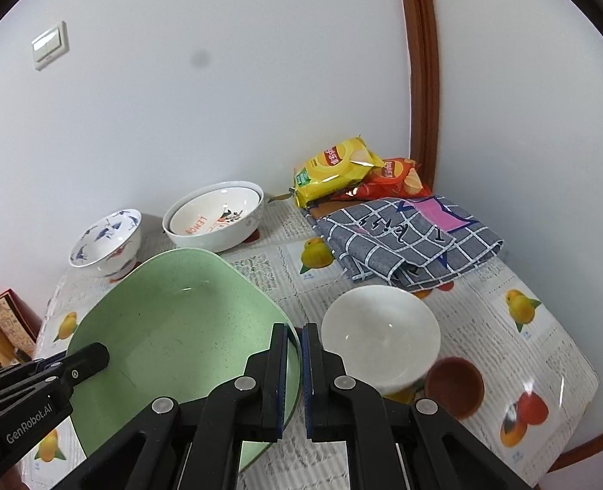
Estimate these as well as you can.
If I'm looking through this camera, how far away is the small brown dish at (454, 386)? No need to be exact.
Roughly 22 centimetres
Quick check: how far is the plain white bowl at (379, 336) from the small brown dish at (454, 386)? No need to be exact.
Roughly 11 centimetres
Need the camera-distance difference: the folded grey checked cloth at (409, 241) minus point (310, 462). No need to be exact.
Roughly 20 centimetres
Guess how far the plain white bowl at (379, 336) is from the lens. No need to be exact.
Roughly 29 centimetres
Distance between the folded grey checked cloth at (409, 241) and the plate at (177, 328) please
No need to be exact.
Roughly 35 centimetres
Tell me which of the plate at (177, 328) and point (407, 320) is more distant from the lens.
Point (407, 320)
